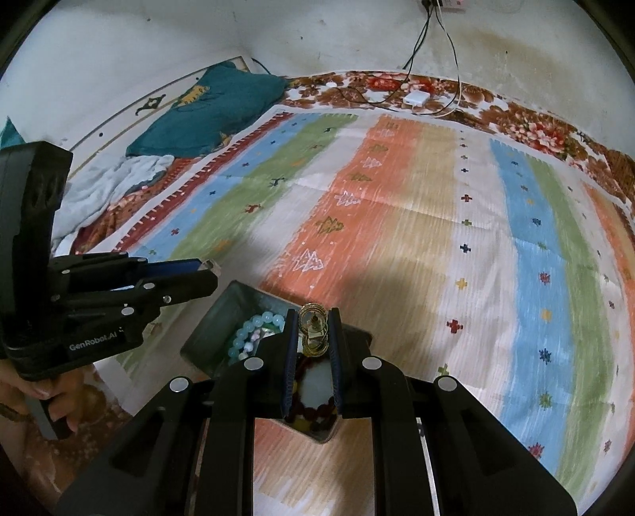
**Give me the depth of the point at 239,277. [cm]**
Depth: 30.3 centimeters.

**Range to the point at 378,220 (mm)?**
That's 339 millimeters.

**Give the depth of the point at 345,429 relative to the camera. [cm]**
Close to 17.7 centimeters.

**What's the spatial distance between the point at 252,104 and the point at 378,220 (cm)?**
About 67.6 centimeters apart.

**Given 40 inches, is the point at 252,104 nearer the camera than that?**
Yep.

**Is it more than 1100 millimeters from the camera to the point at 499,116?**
Nope.

